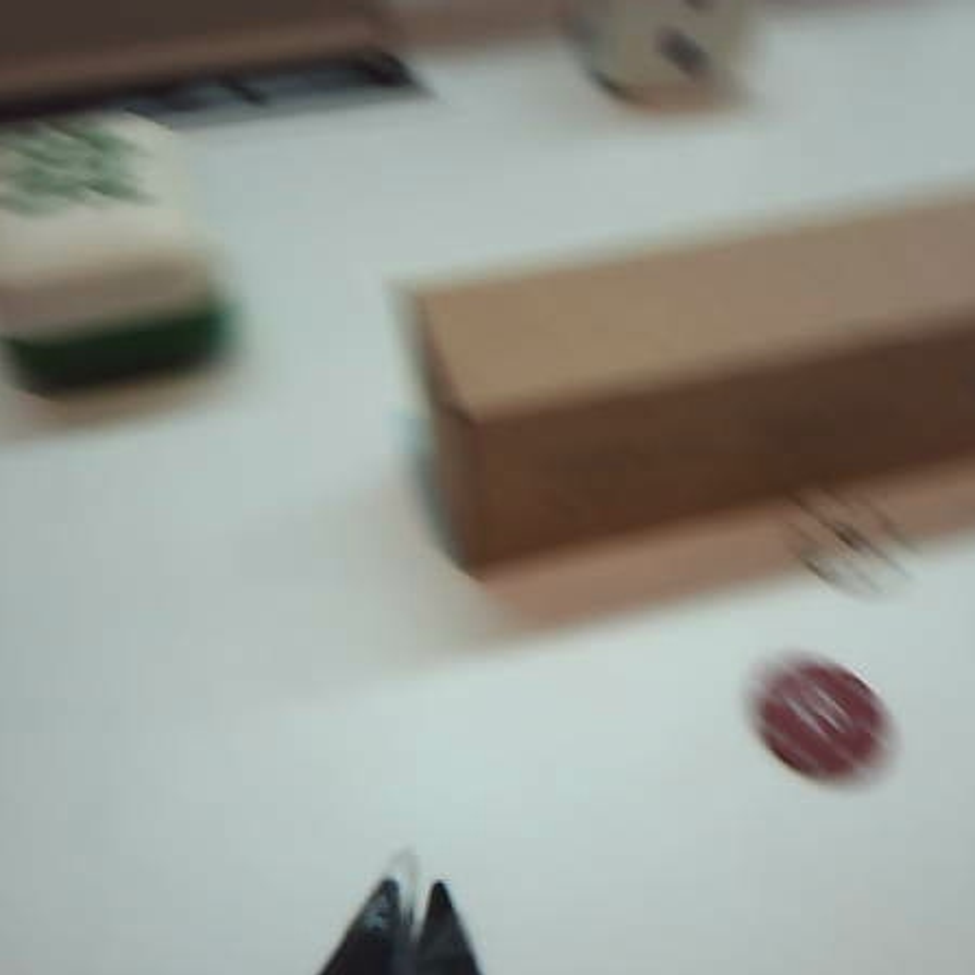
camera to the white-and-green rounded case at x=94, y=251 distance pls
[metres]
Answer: 0.347 metres, roughly.
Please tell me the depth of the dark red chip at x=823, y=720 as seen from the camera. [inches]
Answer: Around 11.5 inches.
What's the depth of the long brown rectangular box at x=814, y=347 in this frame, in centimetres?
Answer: 29.9 centimetres or so.
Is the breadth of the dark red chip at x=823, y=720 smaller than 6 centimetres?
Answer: yep
